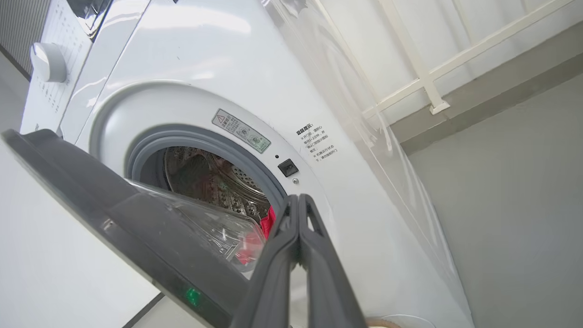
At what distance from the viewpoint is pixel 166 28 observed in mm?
258

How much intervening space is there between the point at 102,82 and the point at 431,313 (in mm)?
616

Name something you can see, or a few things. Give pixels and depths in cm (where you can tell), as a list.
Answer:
- grey gasket (146, 150): 37.2 cm
- washing machine (202, 56): 26.1 cm
- door (108, 205)

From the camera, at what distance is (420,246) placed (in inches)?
12.00

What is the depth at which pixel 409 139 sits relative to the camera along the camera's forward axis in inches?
40.01

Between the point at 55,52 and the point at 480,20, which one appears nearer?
the point at 55,52

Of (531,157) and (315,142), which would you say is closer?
(315,142)

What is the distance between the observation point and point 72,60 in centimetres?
31.5

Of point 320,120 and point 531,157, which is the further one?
point 531,157

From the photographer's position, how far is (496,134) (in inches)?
31.02

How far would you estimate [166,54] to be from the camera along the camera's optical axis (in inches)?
10.66

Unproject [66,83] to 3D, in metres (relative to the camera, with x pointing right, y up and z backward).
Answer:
(-0.337, 0.121, -0.337)

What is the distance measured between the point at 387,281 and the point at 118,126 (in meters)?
0.495

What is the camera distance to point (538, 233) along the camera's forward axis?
18.03 inches

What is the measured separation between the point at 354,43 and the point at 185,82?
3.386 feet

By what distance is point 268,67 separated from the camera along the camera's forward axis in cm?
24.7

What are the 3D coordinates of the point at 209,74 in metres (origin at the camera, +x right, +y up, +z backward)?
(-0.094, 0.102, -0.268)

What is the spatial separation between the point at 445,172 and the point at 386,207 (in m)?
0.663
